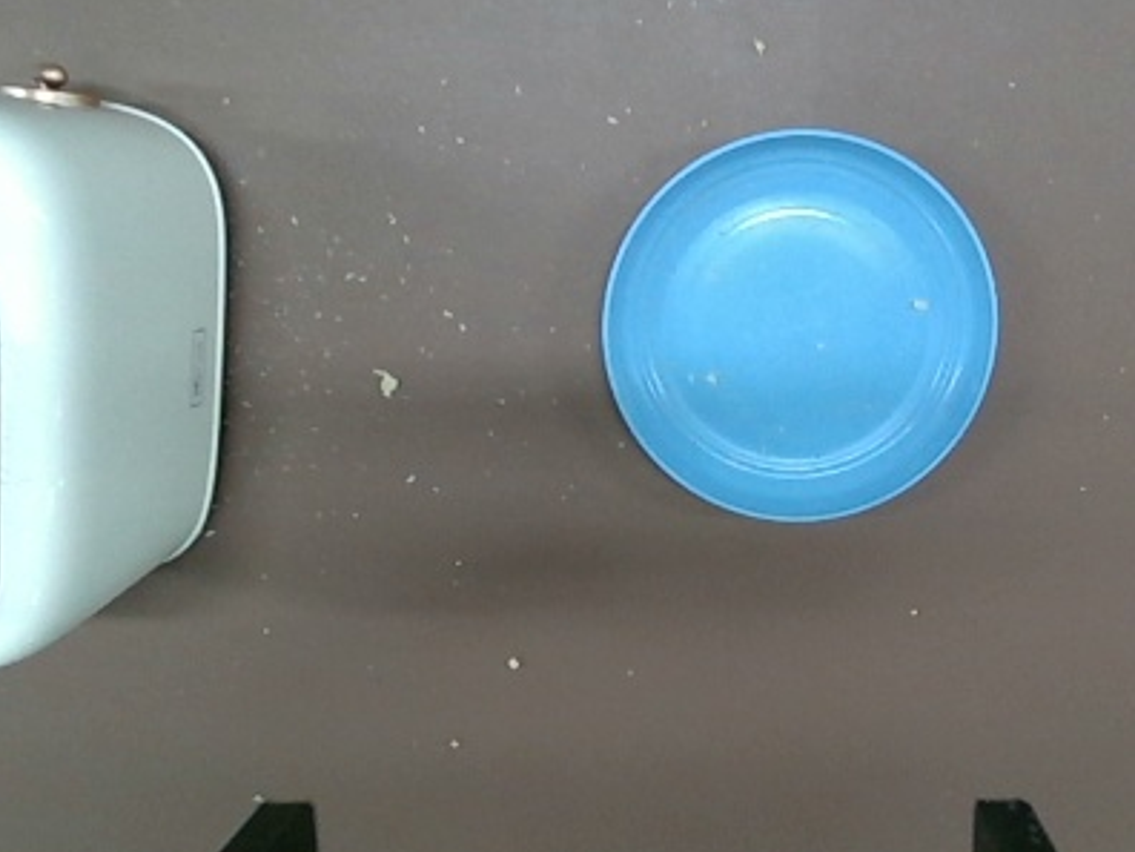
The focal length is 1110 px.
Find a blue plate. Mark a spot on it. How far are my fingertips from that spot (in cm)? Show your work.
Where the fingertips would meet: at (650, 822), depth: about 16.4 cm
Blue plate: at (803, 291), depth: about 57.0 cm
Ahead = object depth - fingertip depth = 57.0 - 16.4 = 40.6 cm
Right of the fingertips: about 5.3 cm
Down from the fingertips: about -11.9 cm
Straight-line distance = sqrt(ahead^2 + right^2 + down^2) = sqrt(40.6^2 + 5.3^2 + (-11.9)^2) = 42.6 cm
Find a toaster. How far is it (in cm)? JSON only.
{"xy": [44, 205], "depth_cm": 39.7}
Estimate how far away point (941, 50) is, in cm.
55.6
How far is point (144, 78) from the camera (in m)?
0.536
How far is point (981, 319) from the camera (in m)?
0.565
